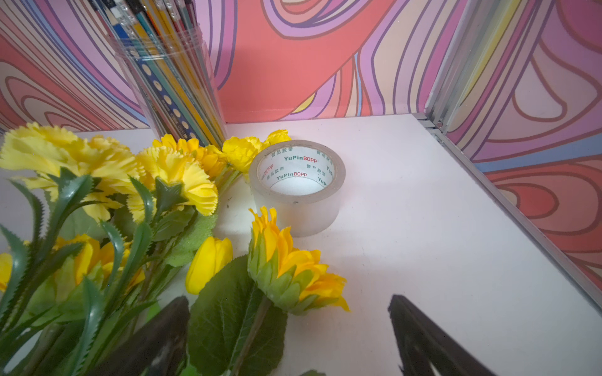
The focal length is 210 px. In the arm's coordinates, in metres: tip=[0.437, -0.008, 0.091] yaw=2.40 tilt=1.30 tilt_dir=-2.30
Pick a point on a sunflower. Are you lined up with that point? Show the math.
Sunflower: pixel (286, 257)
Spot straight below the gripper: (293, 355)
Offset right in the image: about -0.004 m
Offset up in the image: about 0.032 m
Image right, in the arm's axes = (cos(yaw), sin(yaw)) = (cos(2.40), sin(2.40)) = (-0.737, 0.675)
Image up, in the arm's axes = (-sin(yaw), cos(yaw)) = (-0.675, -0.737)
Move = offset right * image right + offset up * image up = -0.004 * (-0.737, 0.675) + 0.032 * (-0.675, -0.737) = (-0.019, -0.026) m
New position = tip + move = (0.437, -0.008) + (-0.019, -0.026) = (0.418, -0.034) m
Distance to move = sqrt((-0.019)^2 + (-0.026)^2) = 0.032 m
Lined up (within 0.02 m)? 0.032 >= 0.02, so no
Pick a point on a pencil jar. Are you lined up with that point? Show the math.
Pencil jar: pixel (173, 80)
Spot straight below the gripper: (293, 355)
Offset right in the image: about -0.116 m
Offset up in the image: about 0.177 m
Image right, in the arm's axes = (cos(yaw), sin(yaw)) = (cos(2.40), sin(2.40)) = (-0.737, 0.675)
Image up, in the arm's axes = (-sin(yaw), cos(yaw)) = (-0.675, -0.737)
Move = offset right * image right + offset up * image up = -0.116 * (-0.737, 0.675) + 0.177 * (-0.675, -0.737) = (-0.034, -0.209) m
New position = tip + move = (0.437, -0.008) + (-0.034, -0.209) = (0.403, -0.217) m
Distance to move = sqrt((-0.034)^2 + (-0.209)^2) = 0.212 m
Lined up (within 0.02 m)? 0.212 >= 0.02, so no
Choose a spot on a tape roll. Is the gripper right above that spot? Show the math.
Tape roll: pixel (296, 186)
Spot straight below the gripper: (293, 355)
Offset right in the image: about 0.003 m
Offset up in the image: about 0.158 m
Image right, in the arm's axes = (cos(yaw), sin(yaw)) = (cos(2.40), sin(2.40)) = (-0.737, 0.675)
Image up, in the arm's axes = (-sin(yaw), cos(yaw)) = (-0.675, -0.737)
Move = offset right * image right + offset up * image up = 0.003 * (-0.737, 0.675) + 0.158 * (-0.675, -0.737) = (-0.109, -0.114) m
New position = tip + move = (0.437, -0.008) + (-0.109, -0.114) = (0.328, -0.122) m
Distance to move = sqrt((-0.109)^2 + (-0.114)^2) = 0.158 m
Lined up (within 0.02 m)? 0.158 >= 0.02, so no
